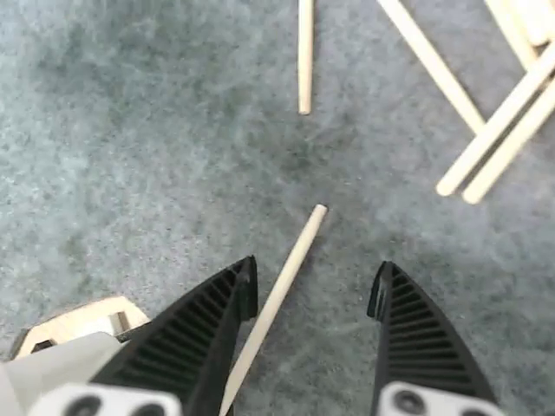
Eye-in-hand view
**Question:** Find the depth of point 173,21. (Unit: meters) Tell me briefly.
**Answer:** The distance from the camera to point 173,21 is 0.181m.

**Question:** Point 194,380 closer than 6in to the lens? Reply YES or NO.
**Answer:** YES

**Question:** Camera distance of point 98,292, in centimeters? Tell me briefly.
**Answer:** Measured from the camera, point 98,292 is 18.8cm away.

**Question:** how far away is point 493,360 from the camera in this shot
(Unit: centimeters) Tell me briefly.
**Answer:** Point 493,360 has a depth from the camera of 14.0cm.

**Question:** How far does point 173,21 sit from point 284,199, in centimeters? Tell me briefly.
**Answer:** Going straight from point 284,199 to point 173,21 covers 9.9cm.

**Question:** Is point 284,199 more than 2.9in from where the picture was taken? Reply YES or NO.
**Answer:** YES

